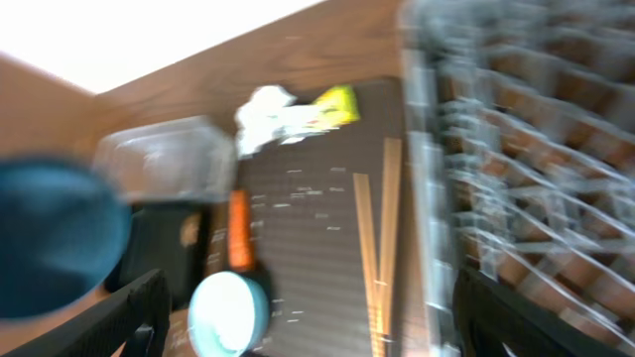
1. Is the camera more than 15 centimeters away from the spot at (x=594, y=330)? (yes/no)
yes
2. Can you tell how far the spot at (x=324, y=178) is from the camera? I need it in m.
about 0.470 meters
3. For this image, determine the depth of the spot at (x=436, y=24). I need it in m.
about 0.380 meters
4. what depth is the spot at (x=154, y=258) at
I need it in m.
about 0.633 meters
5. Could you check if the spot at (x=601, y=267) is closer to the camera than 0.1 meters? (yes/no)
no
